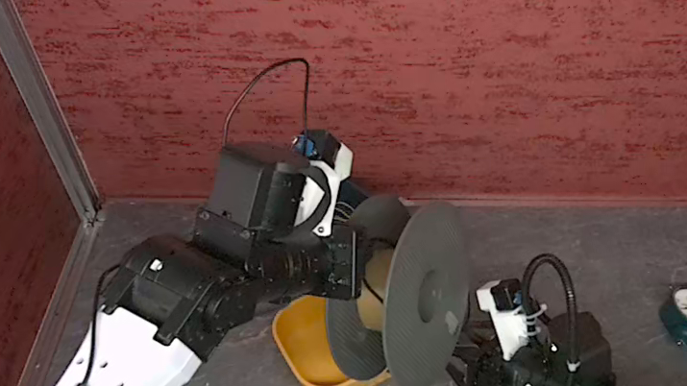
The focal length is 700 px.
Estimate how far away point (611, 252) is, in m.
1.191
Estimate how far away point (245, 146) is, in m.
0.528
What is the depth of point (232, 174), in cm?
49.9
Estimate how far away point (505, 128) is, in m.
1.128
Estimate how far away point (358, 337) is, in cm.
71.9
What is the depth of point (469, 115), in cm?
113.0
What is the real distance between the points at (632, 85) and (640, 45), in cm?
7.4
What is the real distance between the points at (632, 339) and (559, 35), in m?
0.466
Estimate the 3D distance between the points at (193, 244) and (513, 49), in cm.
66.8
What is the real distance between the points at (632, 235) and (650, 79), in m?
0.270
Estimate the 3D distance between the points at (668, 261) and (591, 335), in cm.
48.5
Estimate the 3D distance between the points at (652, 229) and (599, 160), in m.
0.156
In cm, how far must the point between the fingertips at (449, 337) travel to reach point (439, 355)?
3.9
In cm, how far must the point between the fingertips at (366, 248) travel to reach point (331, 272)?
10.1
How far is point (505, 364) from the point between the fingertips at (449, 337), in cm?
10.6
